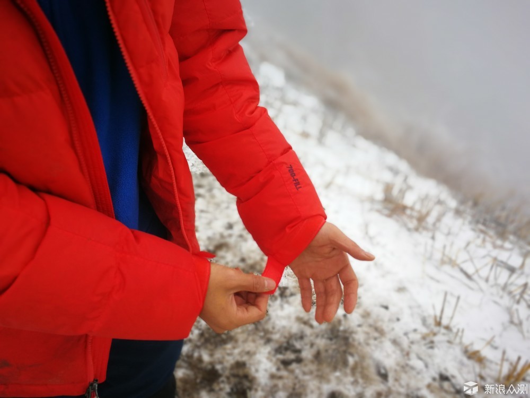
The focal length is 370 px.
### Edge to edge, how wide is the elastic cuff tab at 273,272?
0.029 meters

